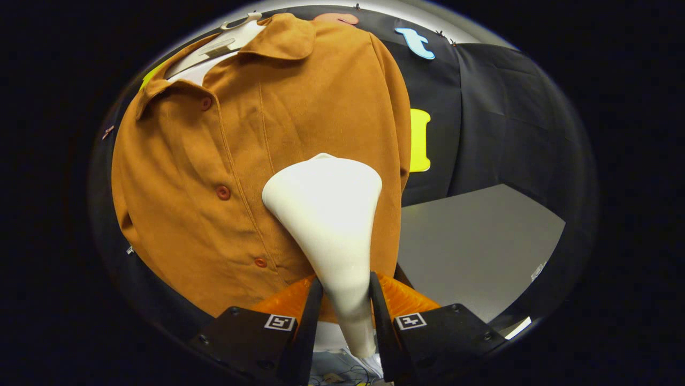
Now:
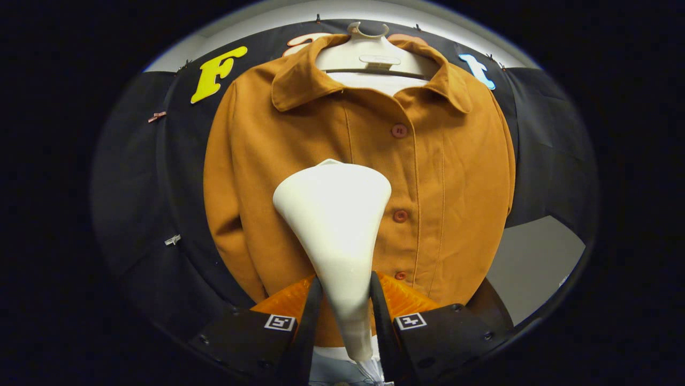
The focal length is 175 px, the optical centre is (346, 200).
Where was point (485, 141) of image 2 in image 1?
[340, 84]
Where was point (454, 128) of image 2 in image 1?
[281, 81]
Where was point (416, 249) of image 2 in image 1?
[256, 230]
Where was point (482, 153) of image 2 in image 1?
[333, 99]
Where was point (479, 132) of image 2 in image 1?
[329, 75]
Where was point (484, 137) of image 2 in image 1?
[338, 80]
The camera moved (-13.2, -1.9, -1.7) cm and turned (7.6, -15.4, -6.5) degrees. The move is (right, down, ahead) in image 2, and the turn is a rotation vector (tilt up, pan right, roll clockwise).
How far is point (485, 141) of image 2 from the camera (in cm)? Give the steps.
In image 1: (340, 84)
Lens distortion: too large to triangulate
Estimated depth ≈ 15.8 cm
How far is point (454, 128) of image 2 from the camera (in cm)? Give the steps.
In image 1: (281, 81)
Lens distortion: too large to triangulate
Estimated depth ≈ 15.3 cm
